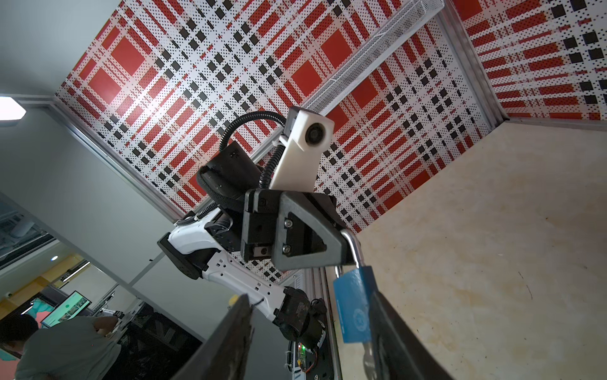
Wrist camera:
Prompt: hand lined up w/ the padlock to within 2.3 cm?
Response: no

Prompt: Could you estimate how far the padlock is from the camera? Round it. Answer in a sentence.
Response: The picture puts the padlock at a depth of 13 cm.

